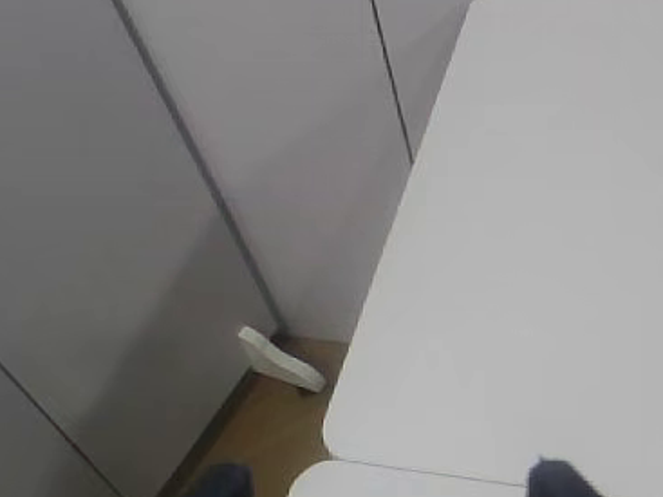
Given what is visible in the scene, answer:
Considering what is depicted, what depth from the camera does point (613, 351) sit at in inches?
24.49

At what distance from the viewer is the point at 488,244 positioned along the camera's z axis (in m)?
0.73

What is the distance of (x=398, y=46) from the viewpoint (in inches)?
43.35

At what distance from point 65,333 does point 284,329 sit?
0.54m

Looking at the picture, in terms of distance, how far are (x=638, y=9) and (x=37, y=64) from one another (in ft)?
2.29

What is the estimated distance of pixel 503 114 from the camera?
2.743 ft

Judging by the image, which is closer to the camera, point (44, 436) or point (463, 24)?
point (463, 24)

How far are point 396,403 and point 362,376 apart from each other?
1.53 inches

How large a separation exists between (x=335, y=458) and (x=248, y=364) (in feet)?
3.25

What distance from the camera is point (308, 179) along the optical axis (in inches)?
53.02

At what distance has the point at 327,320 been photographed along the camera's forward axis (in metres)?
1.61

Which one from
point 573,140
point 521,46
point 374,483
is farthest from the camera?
point 521,46

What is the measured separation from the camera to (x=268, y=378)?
5.256 feet

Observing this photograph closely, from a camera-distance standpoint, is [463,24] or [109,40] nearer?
[463,24]

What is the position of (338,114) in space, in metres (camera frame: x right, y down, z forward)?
(0.010, -0.182, 1.223)

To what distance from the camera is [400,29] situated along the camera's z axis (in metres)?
1.08

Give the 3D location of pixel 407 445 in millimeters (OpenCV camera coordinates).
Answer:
(53, 138, 615)

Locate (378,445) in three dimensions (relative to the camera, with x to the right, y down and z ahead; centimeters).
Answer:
(3.3, 13.9, 62.1)

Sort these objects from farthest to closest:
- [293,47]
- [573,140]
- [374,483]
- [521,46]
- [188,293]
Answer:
[188,293] → [293,47] → [521,46] → [573,140] → [374,483]

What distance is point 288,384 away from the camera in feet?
5.19

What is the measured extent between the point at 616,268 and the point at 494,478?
0.20 meters

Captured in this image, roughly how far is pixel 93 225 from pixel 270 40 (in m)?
0.35

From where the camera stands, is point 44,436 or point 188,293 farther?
point 188,293
